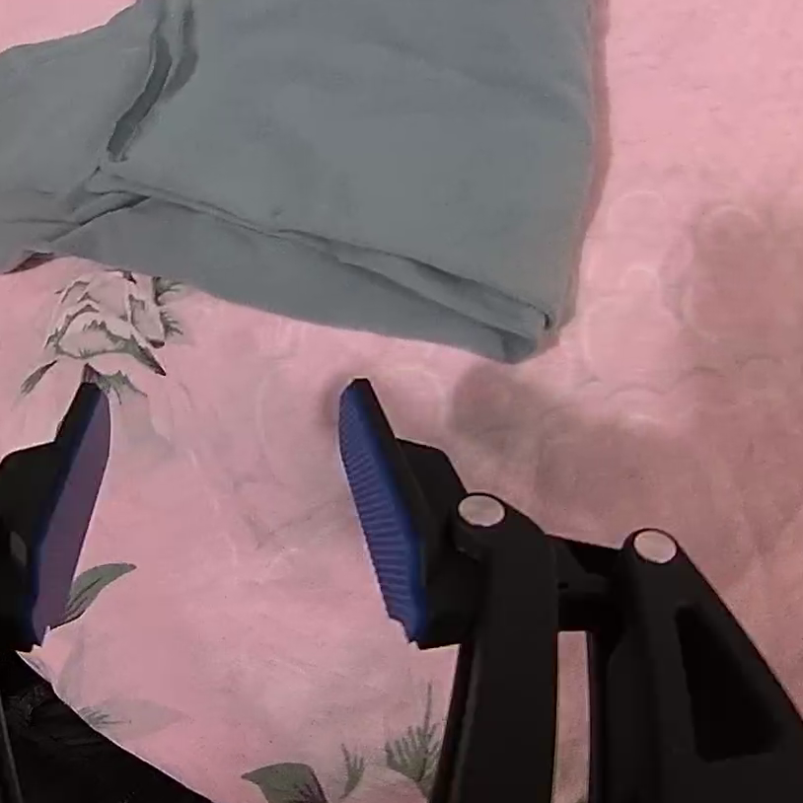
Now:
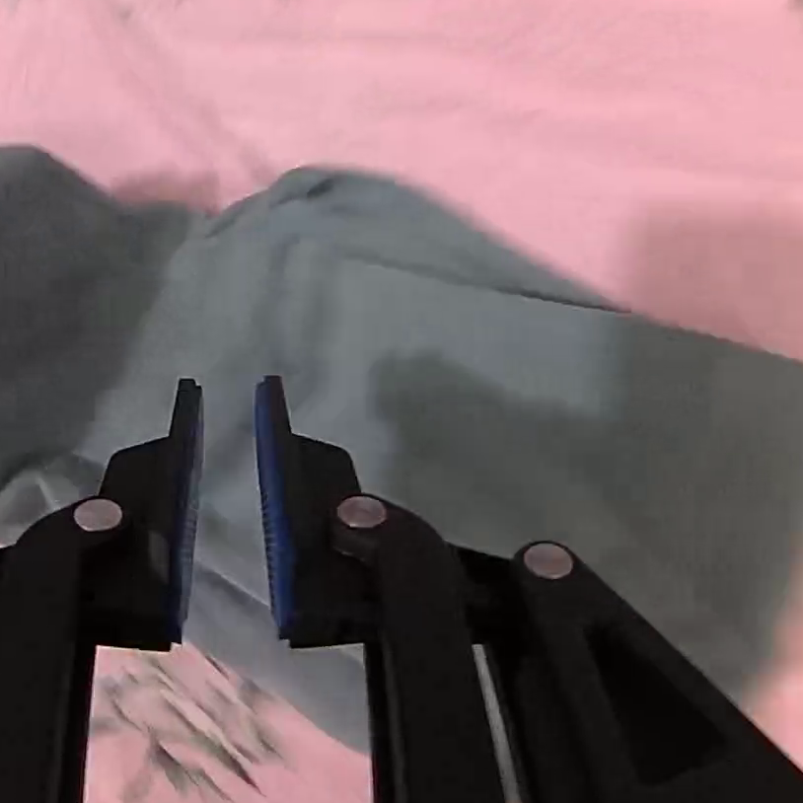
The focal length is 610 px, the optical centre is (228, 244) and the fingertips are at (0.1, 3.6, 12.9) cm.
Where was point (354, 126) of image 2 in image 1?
out of view
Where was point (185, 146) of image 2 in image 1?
out of view
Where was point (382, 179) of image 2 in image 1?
out of view
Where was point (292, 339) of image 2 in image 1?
[173, 43]
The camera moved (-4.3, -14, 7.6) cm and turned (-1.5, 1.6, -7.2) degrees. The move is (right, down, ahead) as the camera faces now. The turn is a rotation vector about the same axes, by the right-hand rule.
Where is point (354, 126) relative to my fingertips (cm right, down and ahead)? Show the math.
Same point in image 1: out of view, so can't triangulate
Depth ≈ 25.4 cm
Right of the camera ≈ 5.4 cm
Down from the camera ≈ -5.1 cm
Offset = (right, down, depth) - fingertips = (5.4, -5.1, 25.4) - (0.1, 3.6, 12.9) = (5.3, -8.7, 12.5) cm
Is that point where the fingertips would close? no
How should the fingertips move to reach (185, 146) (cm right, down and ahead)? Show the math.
Same point in image 1: out of view, so can't triangulate
Depth ≈ 29.7 cm
Right of the camera = (x - centre x) * depth / focal length = (185 - 228) * 29.7 / 610 = -2.1 cm
Down from the camera = (y - centre y) * depth / focal length = (146 - 244) * 29.7 / 610 = -4.8 cm
Offset = (right, down, depth) - fingertips = (-2.1, -4.8, 29.7) - (0.1, 3.6, 12.9) = (-2.2, -8.4, 16.8) cm
Is that point where the fingertips would close? no
